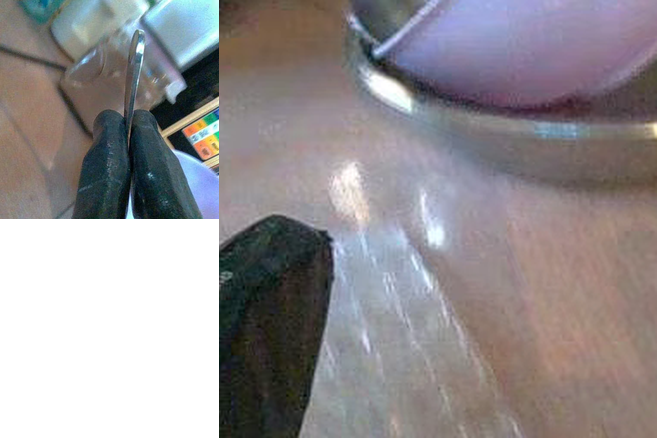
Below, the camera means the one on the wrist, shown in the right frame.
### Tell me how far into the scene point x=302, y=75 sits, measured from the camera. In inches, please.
12.3

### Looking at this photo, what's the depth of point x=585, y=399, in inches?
5.6

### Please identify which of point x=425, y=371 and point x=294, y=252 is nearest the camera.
point x=294, y=252

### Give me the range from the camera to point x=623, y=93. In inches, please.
8.9

